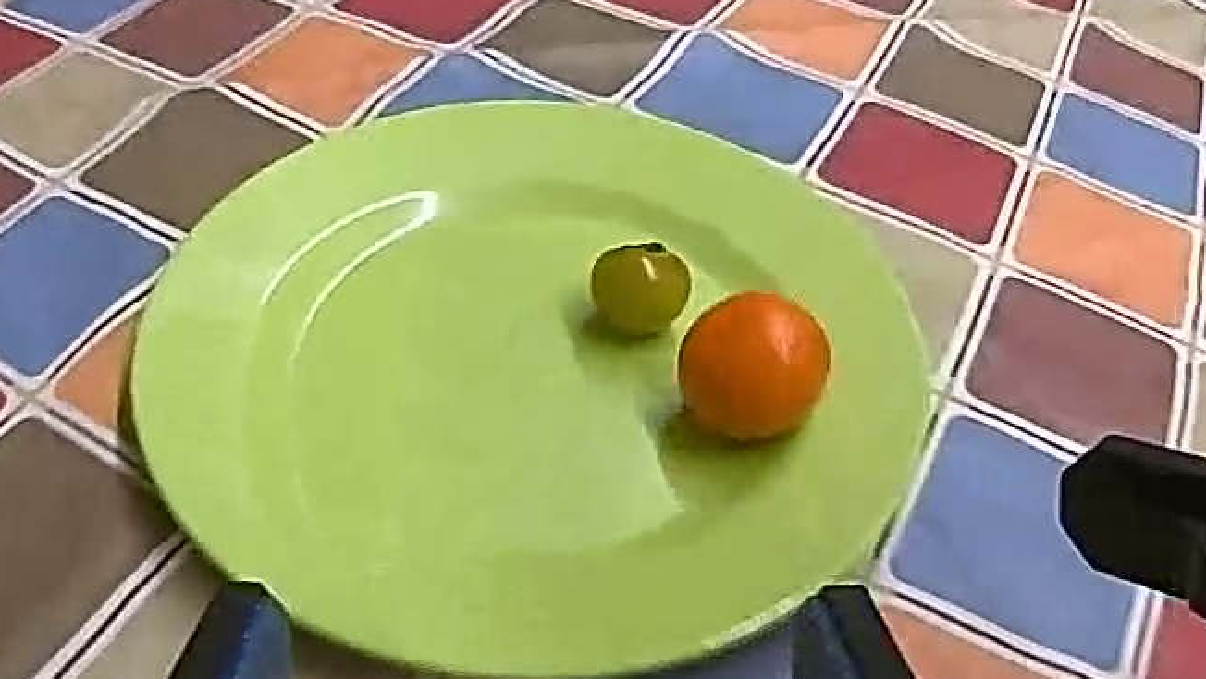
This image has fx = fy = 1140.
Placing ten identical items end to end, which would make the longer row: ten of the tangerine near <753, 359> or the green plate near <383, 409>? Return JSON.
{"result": "the green plate"}
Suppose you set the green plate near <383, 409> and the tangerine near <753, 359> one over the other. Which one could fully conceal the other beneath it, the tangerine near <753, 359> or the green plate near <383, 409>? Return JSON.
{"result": "the green plate"}
